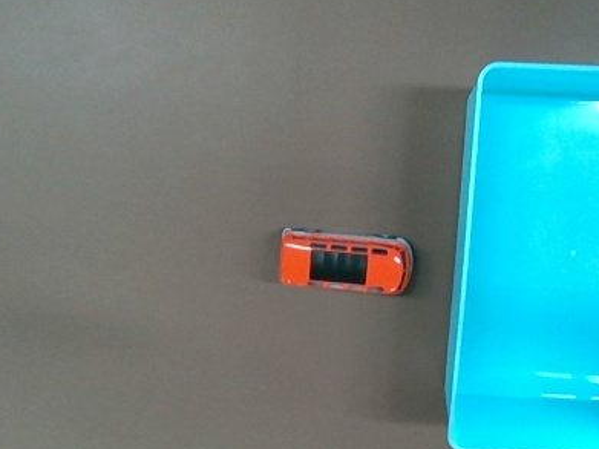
The distance between the camera and the surface at (402,150) comes out to 55.9 centimeters.
The depth of the surface at (464,399) is 57.4 centimeters.
In the real scene, the surface at (389,196) and the surface at (259,362) are separated by 21.3 centimeters, point to point.
